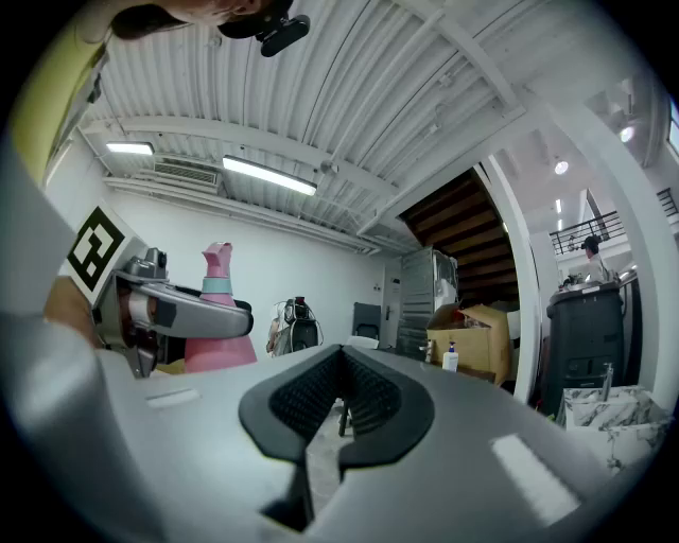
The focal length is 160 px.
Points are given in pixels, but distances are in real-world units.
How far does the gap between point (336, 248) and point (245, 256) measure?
1.732m

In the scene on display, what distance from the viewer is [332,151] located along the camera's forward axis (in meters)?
1.626

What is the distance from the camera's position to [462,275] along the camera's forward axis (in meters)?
2.315

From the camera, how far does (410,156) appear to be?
1524mm

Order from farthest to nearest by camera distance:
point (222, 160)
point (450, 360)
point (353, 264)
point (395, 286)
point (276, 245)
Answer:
point (395, 286) → point (353, 264) → point (276, 245) → point (222, 160) → point (450, 360)

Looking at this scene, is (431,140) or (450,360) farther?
(431,140)

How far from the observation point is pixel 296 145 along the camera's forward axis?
148.7 cm

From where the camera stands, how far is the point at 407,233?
2.643 meters

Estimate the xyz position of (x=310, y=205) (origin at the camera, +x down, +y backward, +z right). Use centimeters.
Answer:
(-108.7, -263.7, -53.1)

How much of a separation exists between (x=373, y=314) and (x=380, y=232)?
64.17 inches

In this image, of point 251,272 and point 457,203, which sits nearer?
point 457,203

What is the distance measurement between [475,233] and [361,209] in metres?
1.791

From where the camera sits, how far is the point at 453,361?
65.1 centimetres

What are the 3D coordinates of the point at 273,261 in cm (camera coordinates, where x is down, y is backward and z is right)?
(-11.6, -267.3, -118.5)

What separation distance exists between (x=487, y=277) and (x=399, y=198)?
6.273 ft

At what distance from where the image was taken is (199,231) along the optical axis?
2.199 metres

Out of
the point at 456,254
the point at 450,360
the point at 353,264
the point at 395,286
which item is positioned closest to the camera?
the point at 450,360

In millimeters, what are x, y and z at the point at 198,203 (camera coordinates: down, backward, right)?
(-1178, -2221, -2573)

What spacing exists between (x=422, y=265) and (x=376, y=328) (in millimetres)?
1865

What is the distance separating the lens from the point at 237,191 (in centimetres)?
233.4

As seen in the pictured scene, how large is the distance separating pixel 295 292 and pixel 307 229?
3.671 ft

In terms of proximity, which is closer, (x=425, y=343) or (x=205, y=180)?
(x=425, y=343)

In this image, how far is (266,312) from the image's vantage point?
2.435 meters
